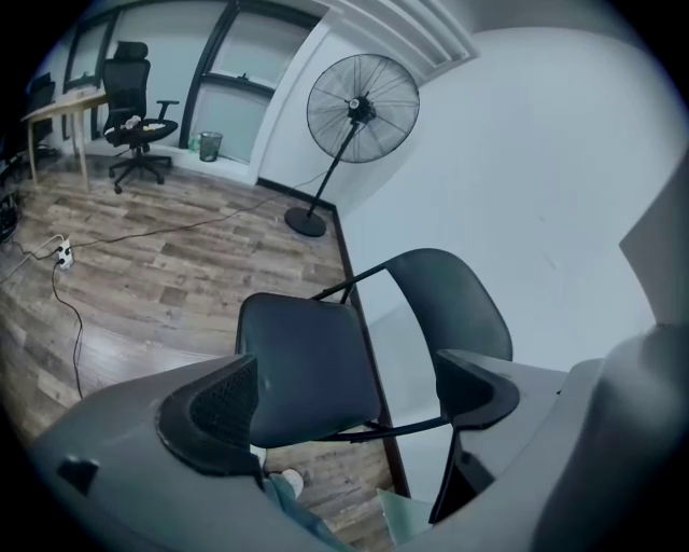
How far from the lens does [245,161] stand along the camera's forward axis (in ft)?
4.52

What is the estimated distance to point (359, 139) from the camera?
970mm

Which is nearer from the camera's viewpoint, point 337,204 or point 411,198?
point 411,198

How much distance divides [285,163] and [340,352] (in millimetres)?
1698

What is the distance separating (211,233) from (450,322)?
1.32 m

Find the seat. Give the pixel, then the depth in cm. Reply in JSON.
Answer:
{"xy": [306, 367], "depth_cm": 37.9}

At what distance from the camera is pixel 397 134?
0.88 meters

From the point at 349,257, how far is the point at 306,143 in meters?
1.14

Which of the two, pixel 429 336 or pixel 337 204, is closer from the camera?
pixel 429 336

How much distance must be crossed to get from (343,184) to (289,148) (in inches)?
26.28

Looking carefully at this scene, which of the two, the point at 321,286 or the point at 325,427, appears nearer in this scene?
the point at 325,427

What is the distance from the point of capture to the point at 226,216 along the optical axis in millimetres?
1022

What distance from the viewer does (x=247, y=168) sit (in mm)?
1369

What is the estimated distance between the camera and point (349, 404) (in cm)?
37.1

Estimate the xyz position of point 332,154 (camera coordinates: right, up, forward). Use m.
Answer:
(-0.122, 0.902, 1.048)

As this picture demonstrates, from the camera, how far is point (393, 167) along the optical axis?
41.77 inches

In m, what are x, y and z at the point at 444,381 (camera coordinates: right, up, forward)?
(0.063, -0.070, 0.088)

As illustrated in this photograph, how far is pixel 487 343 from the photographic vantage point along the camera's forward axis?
27.9 centimetres
